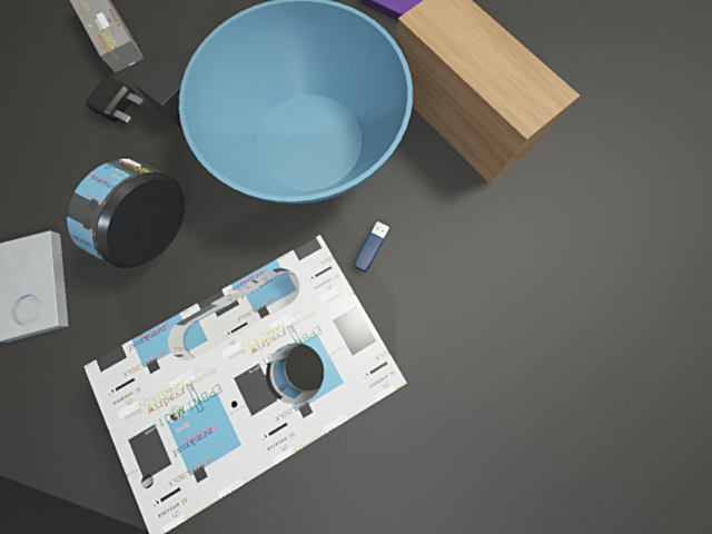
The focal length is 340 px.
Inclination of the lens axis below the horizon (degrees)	78
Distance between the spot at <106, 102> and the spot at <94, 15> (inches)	4
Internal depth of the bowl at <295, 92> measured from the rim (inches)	3
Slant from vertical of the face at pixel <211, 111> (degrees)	27
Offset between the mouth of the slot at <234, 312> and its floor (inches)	1
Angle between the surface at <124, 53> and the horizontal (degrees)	90
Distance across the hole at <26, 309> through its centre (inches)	1
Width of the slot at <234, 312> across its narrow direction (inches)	1
